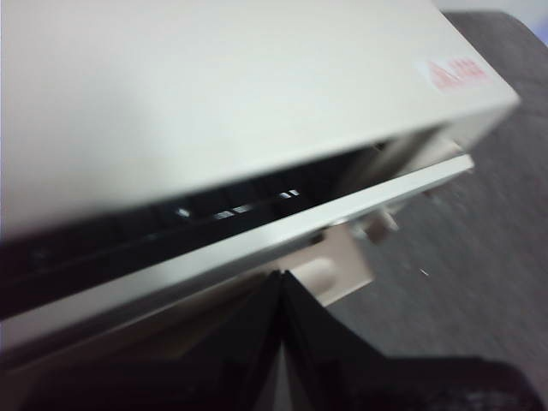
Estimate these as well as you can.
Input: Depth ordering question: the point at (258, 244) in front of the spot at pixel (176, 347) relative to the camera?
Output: Yep
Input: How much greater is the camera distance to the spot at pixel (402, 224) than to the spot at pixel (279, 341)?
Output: 302 millimeters
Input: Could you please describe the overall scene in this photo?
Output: The photo is a blurry close-up of a white, box-like object with a dark opening beneath its top panel and a pale bar running along the front. Dark gripper fingers reach up from the bottom edge, with a beige piece just beyond them. A dark grey surface is visible on the right.
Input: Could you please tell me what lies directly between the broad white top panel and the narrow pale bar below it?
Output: A dark gap.
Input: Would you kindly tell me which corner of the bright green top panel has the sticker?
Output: The top panel is actually white rather than green, and the sticker is near its right-hand corner.
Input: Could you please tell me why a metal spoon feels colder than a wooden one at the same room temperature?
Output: Metal conducts heat away from your hand faster than wood does, so it feels colder.
